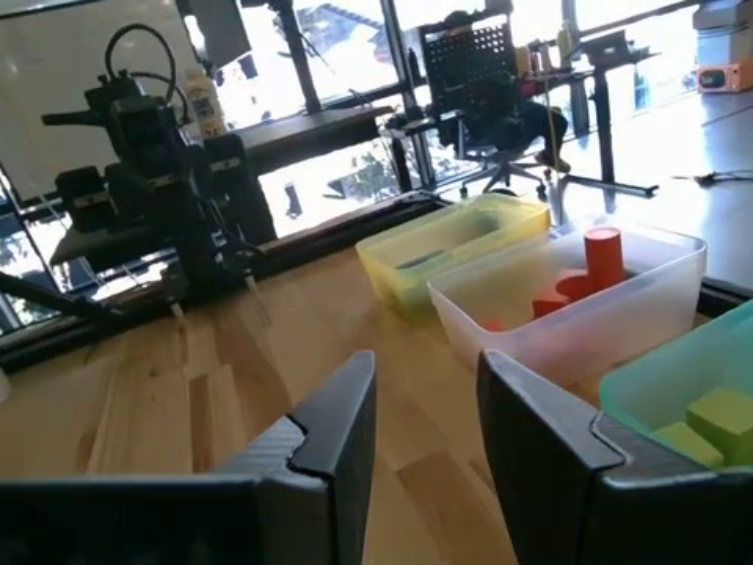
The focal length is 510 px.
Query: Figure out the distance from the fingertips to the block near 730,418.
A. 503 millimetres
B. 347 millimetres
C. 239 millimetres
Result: C
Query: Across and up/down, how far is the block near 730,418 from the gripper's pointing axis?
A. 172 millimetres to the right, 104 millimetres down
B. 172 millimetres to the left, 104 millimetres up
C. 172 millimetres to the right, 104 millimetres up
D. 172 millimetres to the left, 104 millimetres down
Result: A
